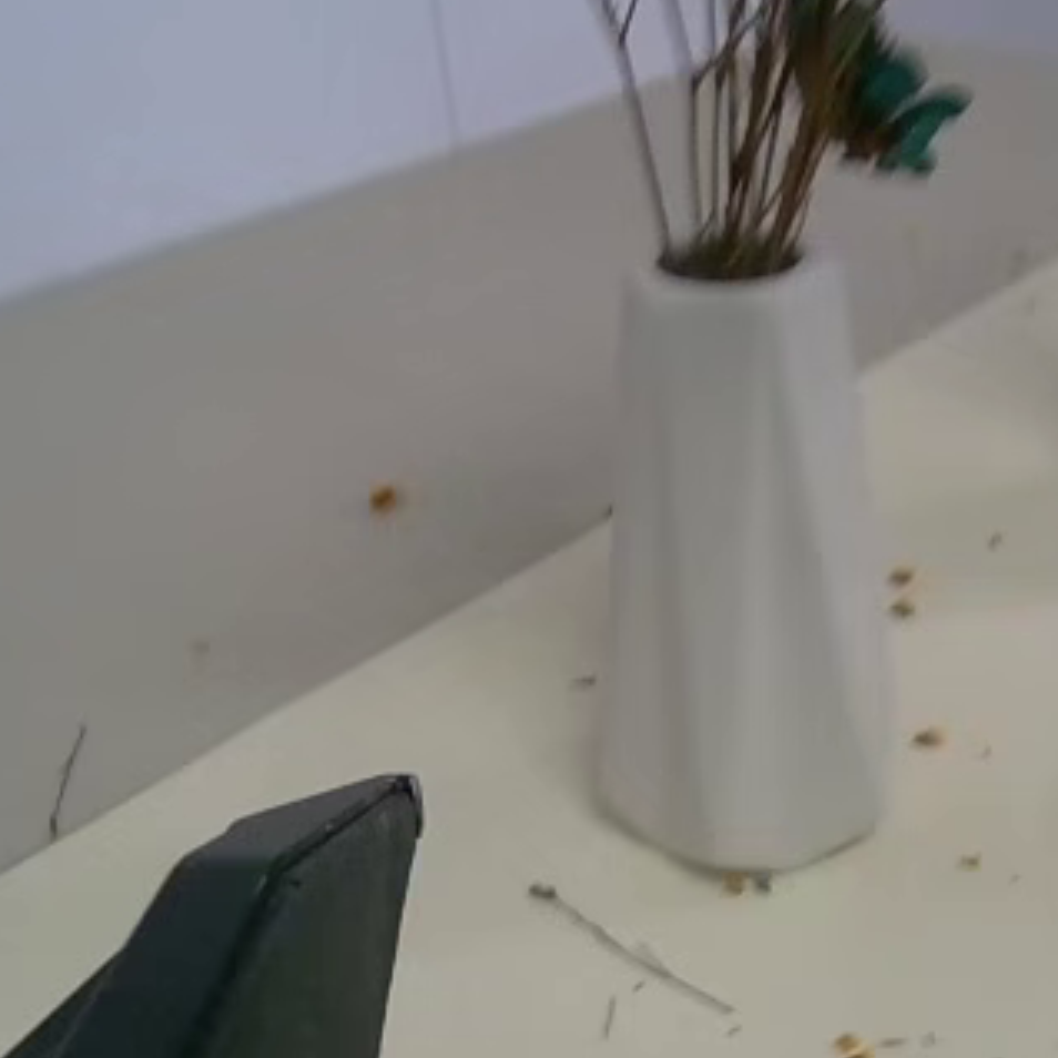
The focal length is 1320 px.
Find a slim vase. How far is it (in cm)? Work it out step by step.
Position in the image: (750, 687)
Edges: (613, 565), (880, 565)
Size in pixels = 880 - 613 = 267 px
Physical size ≈ 5.9 cm
Depth = focal length · physical size / size in pixels = 1320 · 5.9 / 267 = 29.2 cm
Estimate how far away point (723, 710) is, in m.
0.30
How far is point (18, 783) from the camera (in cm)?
36.4
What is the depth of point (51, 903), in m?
0.33
